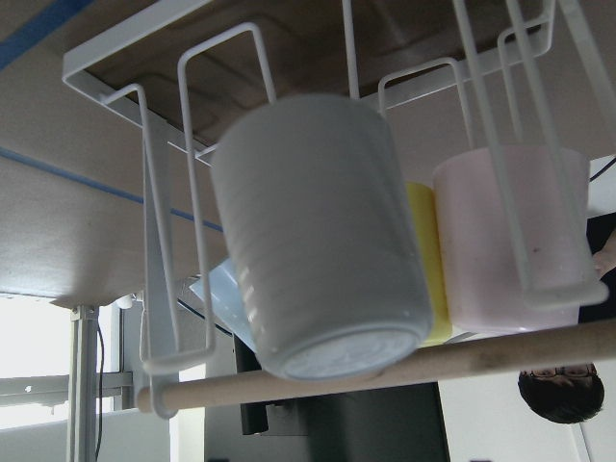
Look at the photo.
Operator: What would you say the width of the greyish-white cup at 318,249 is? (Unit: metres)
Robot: The physical width of the greyish-white cup at 318,249 comes out to 0.057 metres.
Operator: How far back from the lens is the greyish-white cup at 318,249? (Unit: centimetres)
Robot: The estimated depth of the greyish-white cup at 318,249 from the camera is 11.8 centimetres.
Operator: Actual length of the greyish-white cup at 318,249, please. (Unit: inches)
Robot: End to end, the greyish-white cup at 318,249 spans about 3.6 inches.
